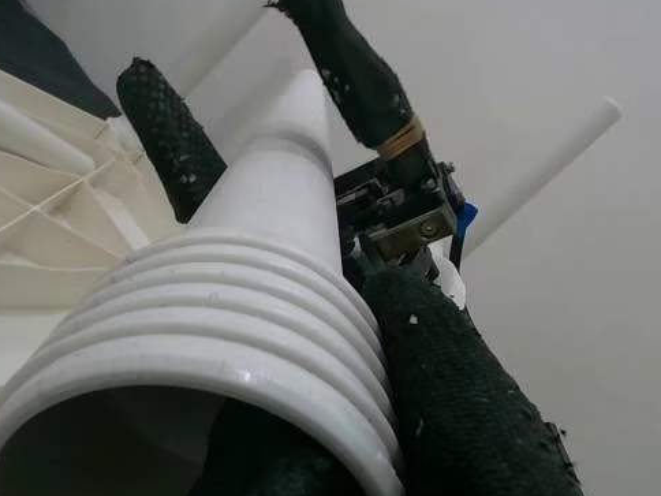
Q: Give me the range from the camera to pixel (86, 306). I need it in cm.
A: Roughly 6.9 centimeters from the viewpoint.
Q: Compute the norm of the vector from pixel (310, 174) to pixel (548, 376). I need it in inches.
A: The distance is about 25.8 inches.
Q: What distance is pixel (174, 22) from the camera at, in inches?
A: It's roughly 31.1 inches from the lens.
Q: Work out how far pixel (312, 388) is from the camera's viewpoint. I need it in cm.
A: Depth: 5.8 centimeters.
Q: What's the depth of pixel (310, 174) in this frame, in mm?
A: About 156 millimeters.
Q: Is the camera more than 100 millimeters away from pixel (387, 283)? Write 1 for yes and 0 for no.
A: 0
